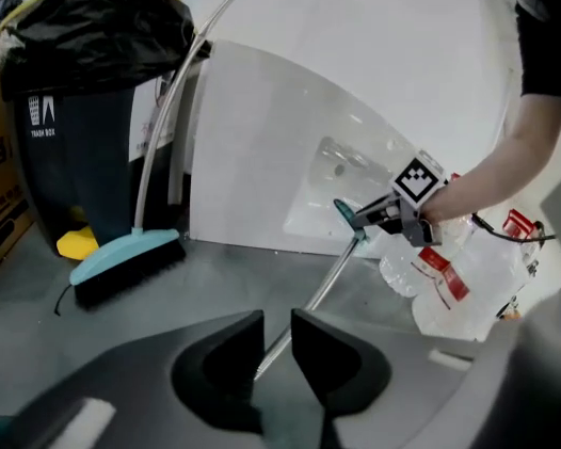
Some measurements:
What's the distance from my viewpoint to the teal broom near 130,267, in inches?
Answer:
Roughly 10.4 inches from the viewpoint.
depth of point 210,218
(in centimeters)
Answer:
43.0 centimeters, roughly.
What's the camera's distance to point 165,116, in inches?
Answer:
Depth: 8.9 inches.
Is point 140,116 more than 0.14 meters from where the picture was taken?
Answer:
yes
